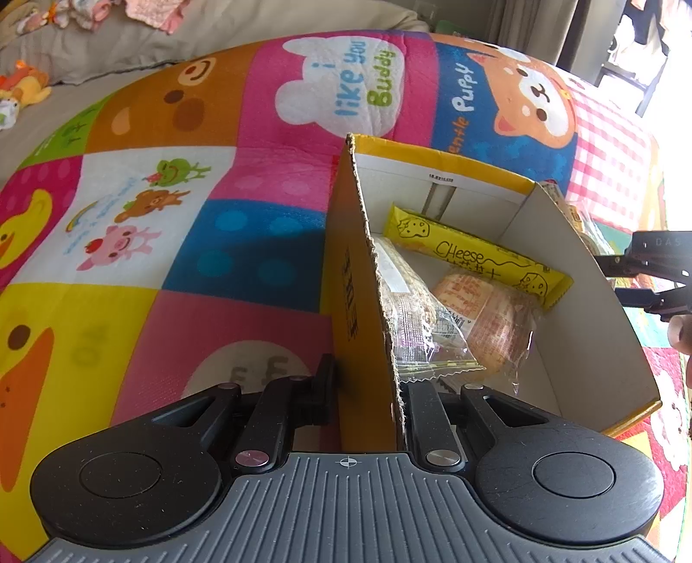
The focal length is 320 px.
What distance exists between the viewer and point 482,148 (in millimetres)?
314

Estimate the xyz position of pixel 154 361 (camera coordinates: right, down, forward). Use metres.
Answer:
(-0.103, 0.039, 0.145)

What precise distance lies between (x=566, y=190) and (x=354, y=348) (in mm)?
382

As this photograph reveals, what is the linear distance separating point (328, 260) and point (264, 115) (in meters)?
0.195

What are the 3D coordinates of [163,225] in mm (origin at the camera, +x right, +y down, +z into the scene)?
(-144, -47, 216)

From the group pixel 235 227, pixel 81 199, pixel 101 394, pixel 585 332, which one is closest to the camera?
pixel 101 394

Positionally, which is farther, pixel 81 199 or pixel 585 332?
pixel 81 199

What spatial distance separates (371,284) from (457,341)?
6.7 centimetres

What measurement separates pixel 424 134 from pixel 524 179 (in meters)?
0.134

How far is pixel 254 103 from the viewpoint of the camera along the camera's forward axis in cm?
28.0

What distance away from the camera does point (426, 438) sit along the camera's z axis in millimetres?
67

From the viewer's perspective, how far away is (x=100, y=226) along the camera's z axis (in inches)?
8.57

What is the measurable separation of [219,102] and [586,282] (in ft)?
1.175

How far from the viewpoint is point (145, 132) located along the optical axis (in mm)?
267

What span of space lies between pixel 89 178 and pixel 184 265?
0.229m

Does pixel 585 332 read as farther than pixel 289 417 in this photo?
Yes

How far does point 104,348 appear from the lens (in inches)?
5.59

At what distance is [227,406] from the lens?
7.9cm

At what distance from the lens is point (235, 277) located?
191 millimetres

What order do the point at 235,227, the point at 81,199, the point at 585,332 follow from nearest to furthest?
the point at 585,332 < the point at 235,227 < the point at 81,199

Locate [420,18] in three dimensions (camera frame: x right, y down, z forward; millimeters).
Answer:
(208, -786, 686)

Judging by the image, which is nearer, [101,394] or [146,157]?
[101,394]

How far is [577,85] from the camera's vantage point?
32.0 cm
